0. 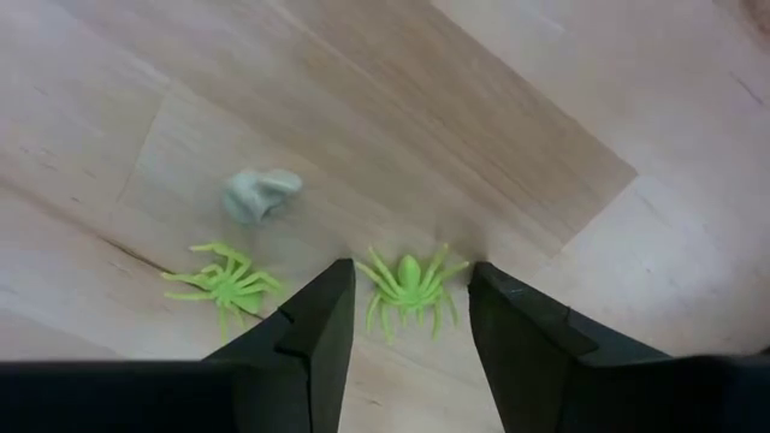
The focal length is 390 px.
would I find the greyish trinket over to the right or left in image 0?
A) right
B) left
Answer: B
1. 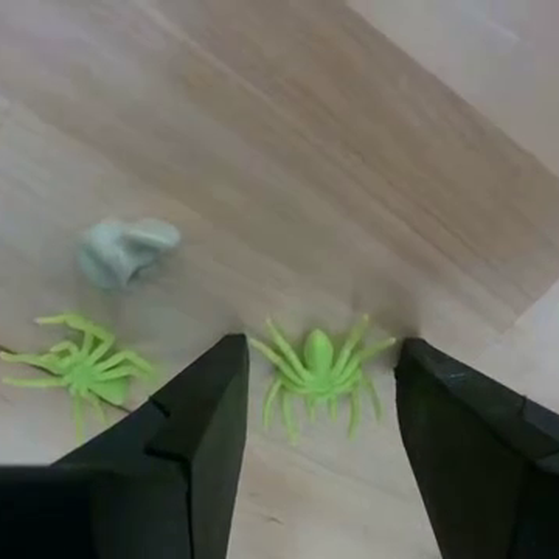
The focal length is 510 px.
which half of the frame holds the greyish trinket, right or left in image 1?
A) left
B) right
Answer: A
